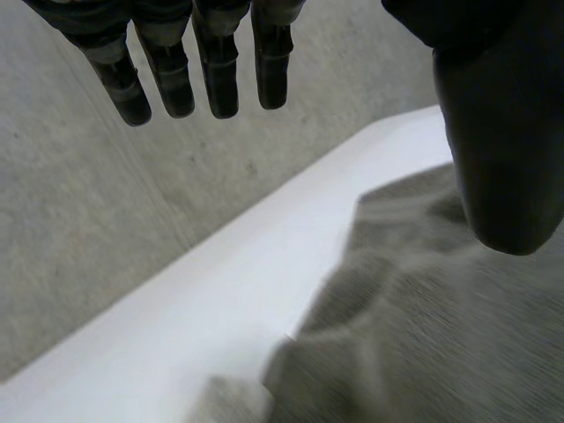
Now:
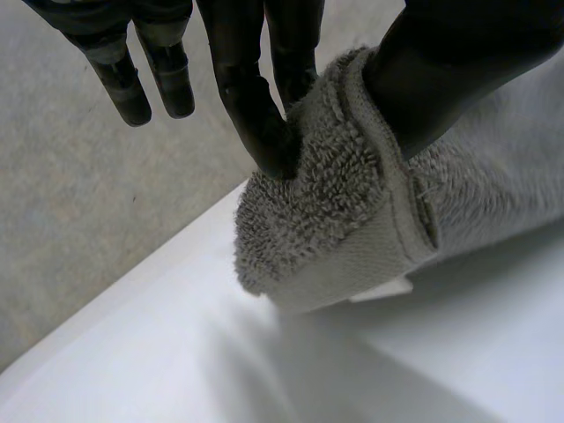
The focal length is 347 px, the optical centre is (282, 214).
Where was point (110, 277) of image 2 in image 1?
[16, 364]
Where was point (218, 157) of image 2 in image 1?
[158, 229]
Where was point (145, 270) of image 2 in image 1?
[59, 359]
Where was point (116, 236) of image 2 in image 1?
[31, 316]
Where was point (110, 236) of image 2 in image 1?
[23, 316]
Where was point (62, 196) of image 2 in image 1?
out of view
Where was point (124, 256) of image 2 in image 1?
[38, 338]
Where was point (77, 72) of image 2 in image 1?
[4, 139]
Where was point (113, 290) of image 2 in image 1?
[16, 382]
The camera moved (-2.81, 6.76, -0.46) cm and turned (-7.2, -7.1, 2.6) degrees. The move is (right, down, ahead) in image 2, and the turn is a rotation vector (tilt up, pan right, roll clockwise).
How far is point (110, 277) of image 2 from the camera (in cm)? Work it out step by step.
In image 1: (16, 364)
Lens distortion: small
Without the rotation = (16, 364) rotated by (7.2, 7.1, -2.6) degrees = (93, 315)
Parallax in y = 315 − 277 = 38 px
Pixels from centre = 315 − 214 = 101 px
Depth = (focal length × move down − pixels from centre × move ahead) ÷ parallax = (347 × 6.76 − 101 × (-0.46)) ÷ 38 = (2345.72 − (-46.46)) ÷ 38 = 2392.18 ÷ 38 = 63.0 cm
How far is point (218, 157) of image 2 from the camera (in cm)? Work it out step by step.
In image 1: (158, 229)
Lens distortion: small
Without the rotation = (158, 229) rotated by (7.2, 7.1, -2.6) degrees = (204, 190)
Parallax in y = 190 − 157 = 33 px
Pixels from centre = 190 − 214 = -24 px
Depth = (focal length × move down − pixels from centre × move ahead) ÷ parallax = (347 × 6.76 − (-24) × (-0.46)) ÷ 33 = (2345.72 − 11.04) ÷ 33 = 2334.68 ÷ 33 = 70.7 cm
